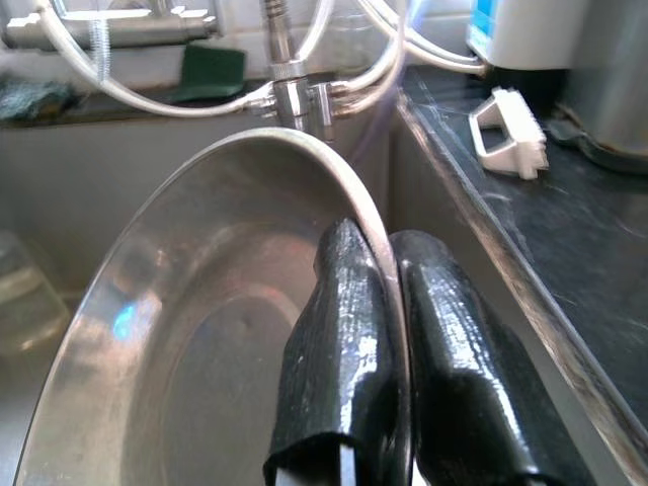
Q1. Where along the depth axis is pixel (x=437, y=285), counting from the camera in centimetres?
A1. 6.8 cm.

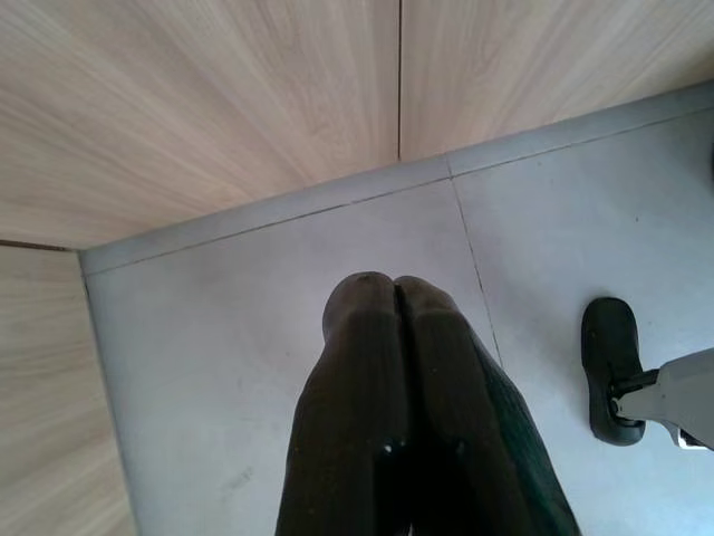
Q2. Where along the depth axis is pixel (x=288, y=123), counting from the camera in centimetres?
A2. 41.5 cm.

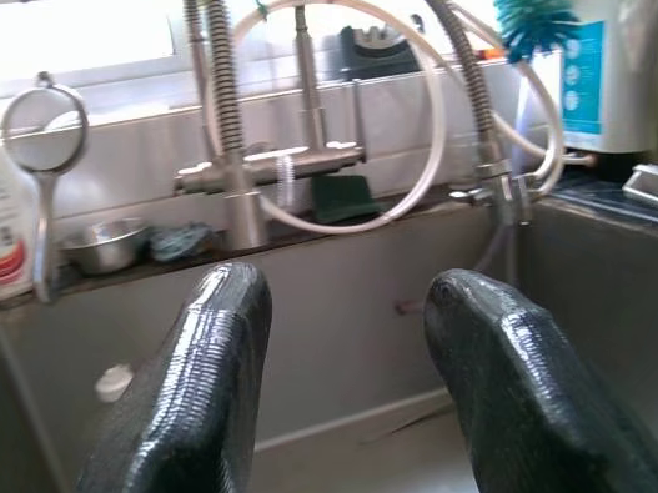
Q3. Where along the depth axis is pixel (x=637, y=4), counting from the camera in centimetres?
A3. 42.6 cm.

